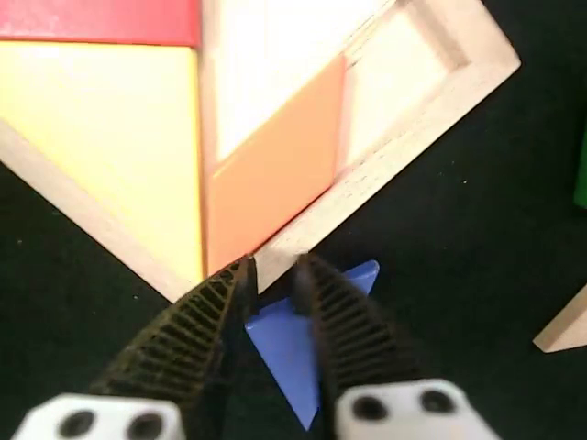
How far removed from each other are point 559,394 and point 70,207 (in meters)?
0.188

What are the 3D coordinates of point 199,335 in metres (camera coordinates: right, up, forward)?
(-0.021, -0.028, 0.097)

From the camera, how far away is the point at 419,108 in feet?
0.398

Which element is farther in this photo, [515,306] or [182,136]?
[515,306]

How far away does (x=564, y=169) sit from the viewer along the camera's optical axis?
0.433 ft

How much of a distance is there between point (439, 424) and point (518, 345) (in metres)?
0.102

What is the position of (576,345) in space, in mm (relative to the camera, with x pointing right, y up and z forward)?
(101, -46, 146)

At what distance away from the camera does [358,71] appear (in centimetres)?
11.7

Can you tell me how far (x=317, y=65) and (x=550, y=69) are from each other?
69mm

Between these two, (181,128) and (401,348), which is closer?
(401,348)

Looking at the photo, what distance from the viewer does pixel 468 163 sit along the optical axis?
130mm

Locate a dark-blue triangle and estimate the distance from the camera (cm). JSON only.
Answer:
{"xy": [288, 353], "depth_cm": 13.9}

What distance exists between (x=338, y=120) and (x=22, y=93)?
0.283 feet

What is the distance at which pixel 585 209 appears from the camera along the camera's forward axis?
0.137 metres

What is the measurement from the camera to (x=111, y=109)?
0.374 feet

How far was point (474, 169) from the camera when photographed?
131 mm

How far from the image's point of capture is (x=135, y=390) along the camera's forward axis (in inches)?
3.22

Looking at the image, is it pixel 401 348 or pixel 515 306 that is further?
pixel 515 306
